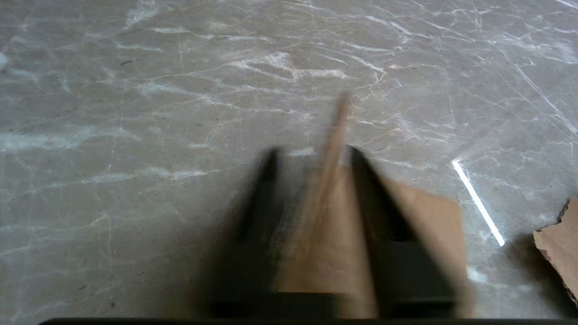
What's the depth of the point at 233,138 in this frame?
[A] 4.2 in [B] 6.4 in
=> B
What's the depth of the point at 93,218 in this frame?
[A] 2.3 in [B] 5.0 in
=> B
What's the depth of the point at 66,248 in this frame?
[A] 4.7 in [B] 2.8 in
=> A
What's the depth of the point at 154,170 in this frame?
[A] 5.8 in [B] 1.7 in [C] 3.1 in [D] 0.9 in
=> A
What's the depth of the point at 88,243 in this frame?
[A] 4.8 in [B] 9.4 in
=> A
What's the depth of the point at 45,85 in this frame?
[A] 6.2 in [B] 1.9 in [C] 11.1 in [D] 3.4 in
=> A
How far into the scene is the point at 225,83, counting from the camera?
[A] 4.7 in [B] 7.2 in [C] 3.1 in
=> B
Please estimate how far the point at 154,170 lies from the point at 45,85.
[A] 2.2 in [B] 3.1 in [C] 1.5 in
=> B
